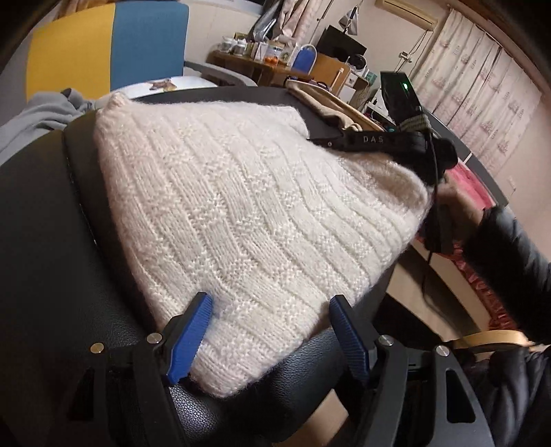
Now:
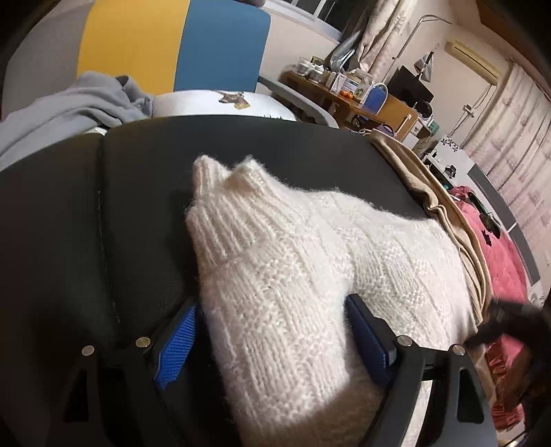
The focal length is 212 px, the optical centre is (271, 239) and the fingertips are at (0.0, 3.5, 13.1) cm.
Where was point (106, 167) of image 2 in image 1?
[71, 153]
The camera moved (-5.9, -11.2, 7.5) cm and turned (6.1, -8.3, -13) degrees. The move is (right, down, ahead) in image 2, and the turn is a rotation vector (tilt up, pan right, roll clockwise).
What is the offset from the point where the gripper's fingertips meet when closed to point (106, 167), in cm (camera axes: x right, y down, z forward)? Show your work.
In image 1: (71, 153)
Lens distortion: too large to triangulate
Depth by eye ≈ 17.9 cm
Right of the camera ≈ -19.2 cm
Down from the camera ≈ -8.3 cm
Offset = (right, down, depth) - fingertips = (-19.2, -8.3, 17.9) - (0.0, 3.5, 13.1) = (-19.2, -11.8, 4.8) cm
Would closing now pinch that exact spot? no
